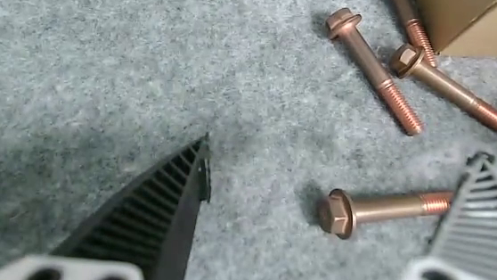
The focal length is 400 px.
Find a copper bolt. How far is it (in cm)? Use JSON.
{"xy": [340, 22], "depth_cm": 20.6}
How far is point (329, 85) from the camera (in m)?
0.201
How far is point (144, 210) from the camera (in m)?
0.096
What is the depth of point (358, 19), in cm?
20.7
